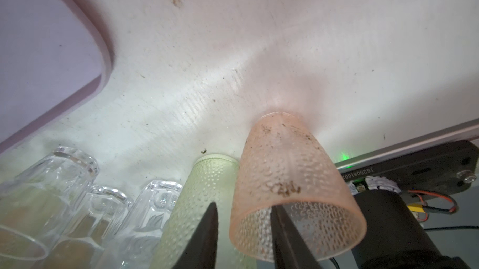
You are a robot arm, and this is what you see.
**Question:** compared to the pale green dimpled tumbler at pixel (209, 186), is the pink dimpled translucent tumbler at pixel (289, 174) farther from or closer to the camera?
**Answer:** Closer

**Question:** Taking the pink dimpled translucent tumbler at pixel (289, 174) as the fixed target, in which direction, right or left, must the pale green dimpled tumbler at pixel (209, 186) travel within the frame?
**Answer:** Right

